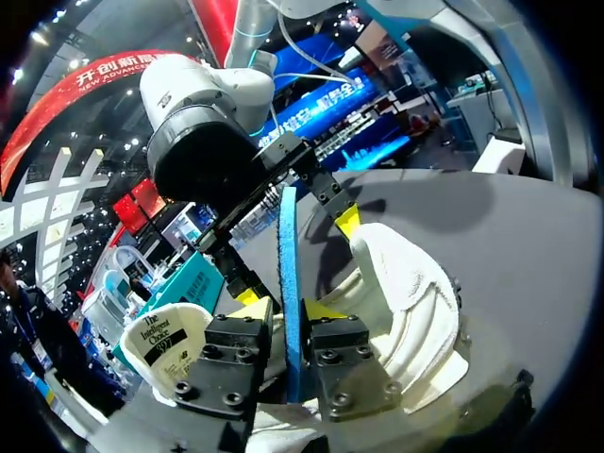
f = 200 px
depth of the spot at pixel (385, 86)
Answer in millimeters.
3089 mm
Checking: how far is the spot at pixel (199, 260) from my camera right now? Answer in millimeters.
591 mm
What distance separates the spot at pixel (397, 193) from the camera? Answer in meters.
0.350 m
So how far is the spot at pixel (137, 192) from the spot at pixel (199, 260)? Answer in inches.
241.2 in
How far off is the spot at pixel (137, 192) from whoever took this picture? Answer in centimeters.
460.7 cm
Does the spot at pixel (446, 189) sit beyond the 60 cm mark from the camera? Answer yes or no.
no
